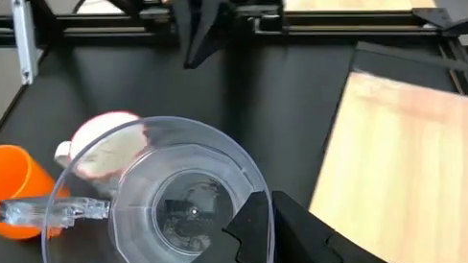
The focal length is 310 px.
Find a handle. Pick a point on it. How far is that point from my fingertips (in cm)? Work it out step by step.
Where the fingertips would meet: pixel (266, 202), depth ≈ 10.9 cm
Handle: pixel (61, 153), depth ≈ 33.4 cm
Ahead = object depth - fingertip depth = 33.4 - 10.9 = 22.5 cm
Right of the fingertips ≈ -20.2 cm
Down from the fingertips ≈ -1.6 cm
Straight-line distance = √(ahead² + right² + down²) = √(22.5² + (-20.2)² + (-1.6)²) = 30.3 cm
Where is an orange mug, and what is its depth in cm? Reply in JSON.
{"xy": [0, 174], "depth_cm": 34.7}
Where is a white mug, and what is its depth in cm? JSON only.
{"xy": [108, 157], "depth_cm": 14.6}
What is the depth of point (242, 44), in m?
0.557
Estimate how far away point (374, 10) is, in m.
0.558
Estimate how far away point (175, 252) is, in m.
0.153
